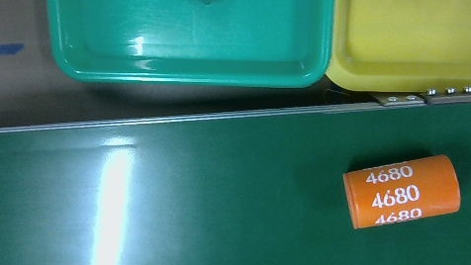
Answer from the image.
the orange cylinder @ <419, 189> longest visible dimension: 8.5 cm
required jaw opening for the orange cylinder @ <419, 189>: 4.5 cm
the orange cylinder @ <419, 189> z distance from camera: 35.6 cm
